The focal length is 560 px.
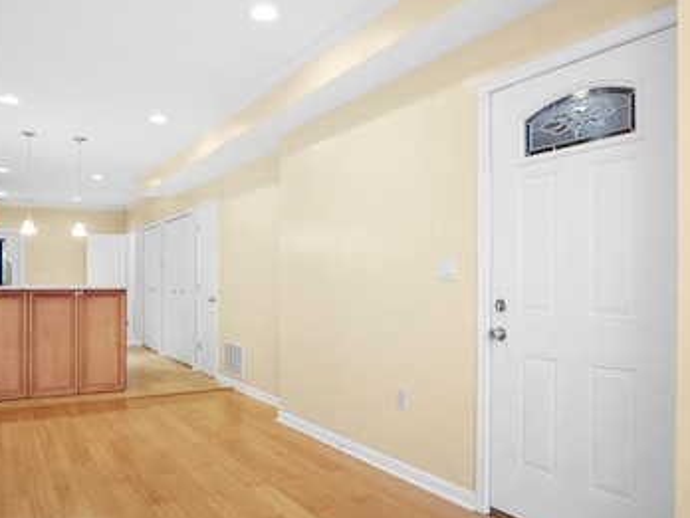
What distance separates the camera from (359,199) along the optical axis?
12.8 feet

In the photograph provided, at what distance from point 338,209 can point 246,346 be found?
2.41 meters

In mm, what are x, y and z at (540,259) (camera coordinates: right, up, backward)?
(918, -7, -2654)

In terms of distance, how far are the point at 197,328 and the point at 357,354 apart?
394 cm

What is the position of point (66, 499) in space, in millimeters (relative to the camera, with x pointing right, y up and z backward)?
(-1531, -1320, -2951)

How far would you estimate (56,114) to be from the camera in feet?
17.1

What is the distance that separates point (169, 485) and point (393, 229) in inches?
80.8

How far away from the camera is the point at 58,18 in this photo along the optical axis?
11.1ft

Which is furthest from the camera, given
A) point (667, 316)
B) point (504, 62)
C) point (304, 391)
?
point (304, 391)

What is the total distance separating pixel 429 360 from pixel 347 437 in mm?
1042

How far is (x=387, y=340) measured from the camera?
358cm

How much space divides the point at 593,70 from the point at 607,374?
1.30 meters

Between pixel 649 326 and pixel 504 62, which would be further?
pixel 504 62

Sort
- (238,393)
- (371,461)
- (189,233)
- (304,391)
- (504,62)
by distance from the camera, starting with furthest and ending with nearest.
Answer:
(189,233) > (238,393) > (304,391) > (371,461) > (504,62)

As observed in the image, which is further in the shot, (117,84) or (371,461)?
(117,84)

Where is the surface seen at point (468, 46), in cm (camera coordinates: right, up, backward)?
(66, 113, -310)

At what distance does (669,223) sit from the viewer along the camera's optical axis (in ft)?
7.15

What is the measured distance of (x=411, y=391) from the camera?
3347mm

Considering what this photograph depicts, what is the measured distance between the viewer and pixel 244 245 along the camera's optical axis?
19.6 ft

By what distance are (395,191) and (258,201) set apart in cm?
246

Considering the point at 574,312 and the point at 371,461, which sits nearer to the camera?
the point at 574,312

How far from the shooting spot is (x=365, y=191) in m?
3.84

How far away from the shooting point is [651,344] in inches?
86.7
